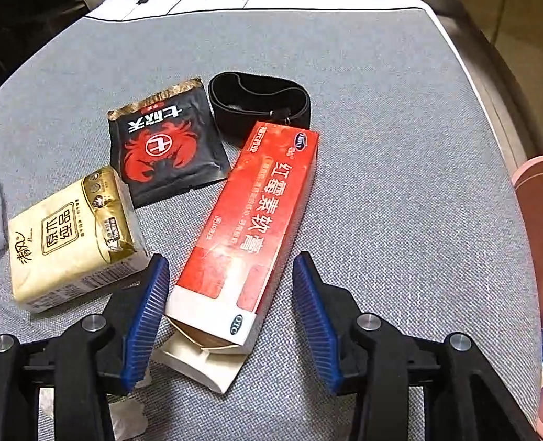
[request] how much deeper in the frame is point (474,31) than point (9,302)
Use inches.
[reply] 25.2
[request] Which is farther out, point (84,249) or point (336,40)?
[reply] point (336,40)
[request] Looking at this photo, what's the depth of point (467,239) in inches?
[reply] 5.2
